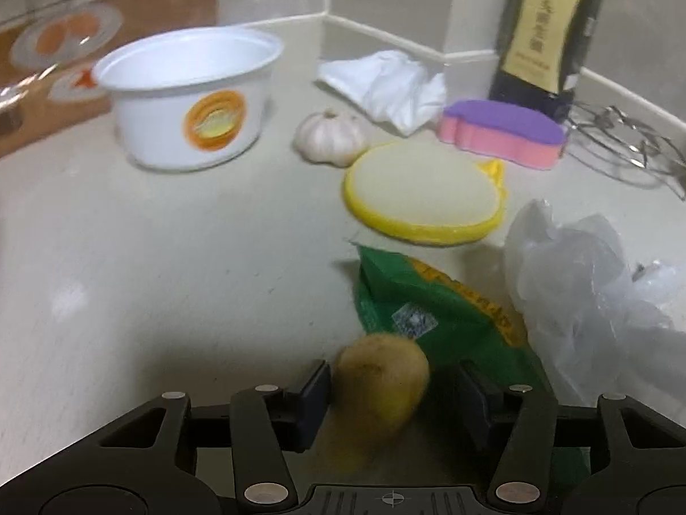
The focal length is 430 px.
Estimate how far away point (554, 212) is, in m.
0.309
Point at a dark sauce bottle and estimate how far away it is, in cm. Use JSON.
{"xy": [555, 10], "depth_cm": 34.3}
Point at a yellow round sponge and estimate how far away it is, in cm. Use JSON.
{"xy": [424, 193], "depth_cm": 27.6}
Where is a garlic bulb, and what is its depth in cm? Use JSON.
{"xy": [330, 138], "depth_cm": 29.1}
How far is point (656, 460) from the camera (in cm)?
6.3
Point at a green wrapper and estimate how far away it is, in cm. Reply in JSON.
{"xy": [436, 312], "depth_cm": 18.8}
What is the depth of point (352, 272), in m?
0.237
